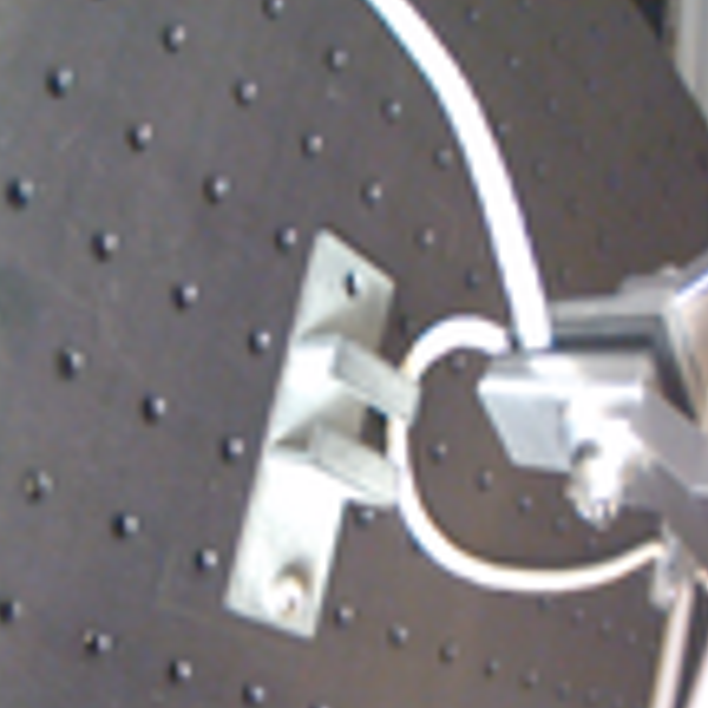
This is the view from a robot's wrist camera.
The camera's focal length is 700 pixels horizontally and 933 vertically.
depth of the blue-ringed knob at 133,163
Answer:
There isn't a blue-ringed knob in this view.
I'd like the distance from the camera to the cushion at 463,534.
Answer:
I can't tell, because I don't see any cushion.
Give a pixel on a black perforated board, and its distance along the optical axis in centimetres.
Answer:
88,160, 17.1 centimeters
please estimate depth for point 311,639
Answer:
20.7 centimeters from the camera.
From the camera, how far is point 147,160?
Answer:
I'd say 18.0 centimeters.
